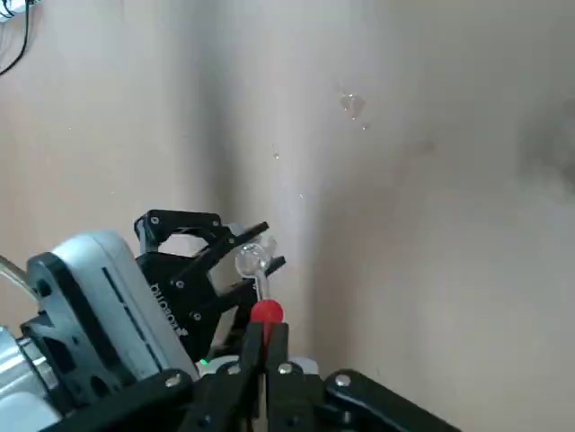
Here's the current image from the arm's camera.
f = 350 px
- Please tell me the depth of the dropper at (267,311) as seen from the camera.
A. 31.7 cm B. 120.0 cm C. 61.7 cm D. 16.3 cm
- D. 16.3 cm
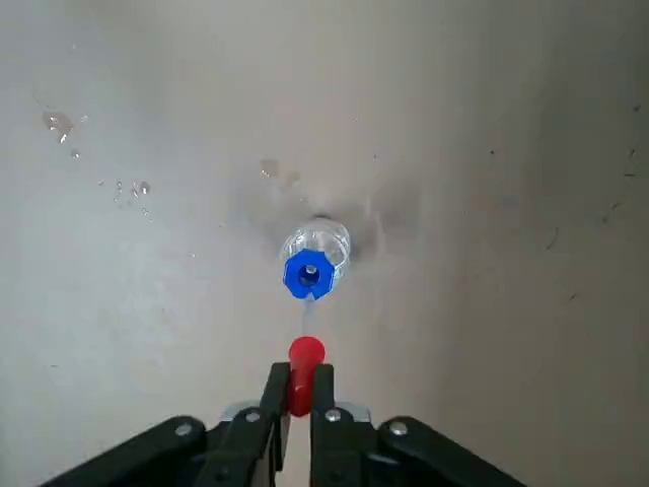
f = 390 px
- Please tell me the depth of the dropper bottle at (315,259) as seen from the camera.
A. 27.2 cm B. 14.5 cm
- A. 27.2 cm
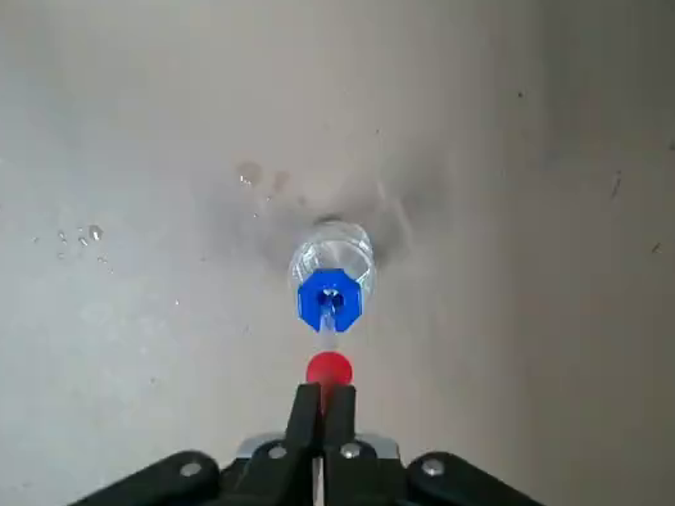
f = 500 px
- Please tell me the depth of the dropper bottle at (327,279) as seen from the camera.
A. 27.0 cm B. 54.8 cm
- A. 27.0 cm
